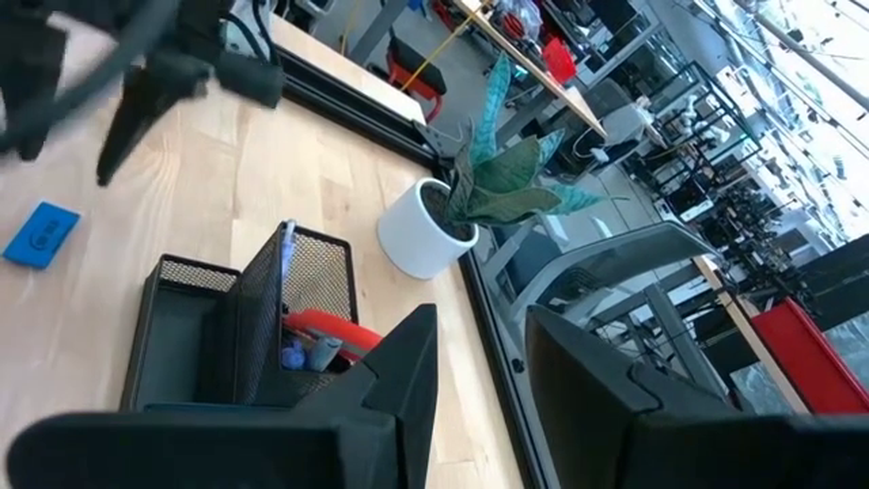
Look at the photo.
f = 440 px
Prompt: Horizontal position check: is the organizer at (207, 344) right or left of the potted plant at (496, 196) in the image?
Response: Left

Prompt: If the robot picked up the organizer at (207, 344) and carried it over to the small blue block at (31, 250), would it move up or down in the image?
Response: Up

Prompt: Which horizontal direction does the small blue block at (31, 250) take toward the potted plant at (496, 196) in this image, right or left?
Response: Right

